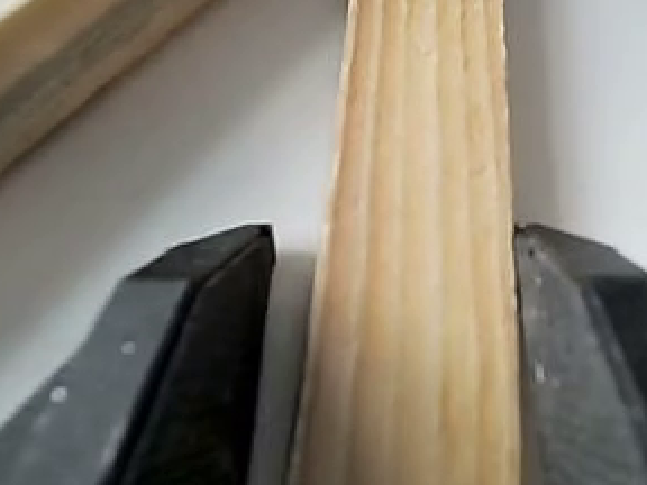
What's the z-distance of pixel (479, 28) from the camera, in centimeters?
Roughly 11.1 cm.
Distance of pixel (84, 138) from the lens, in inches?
Roughly 4.4 in.
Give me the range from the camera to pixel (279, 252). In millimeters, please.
Roughly 104 mm.
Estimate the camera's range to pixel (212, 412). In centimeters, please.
Roughly 7.5 cm.
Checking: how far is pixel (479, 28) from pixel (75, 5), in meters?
Roughly 0.062 m.
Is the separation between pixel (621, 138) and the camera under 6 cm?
No.
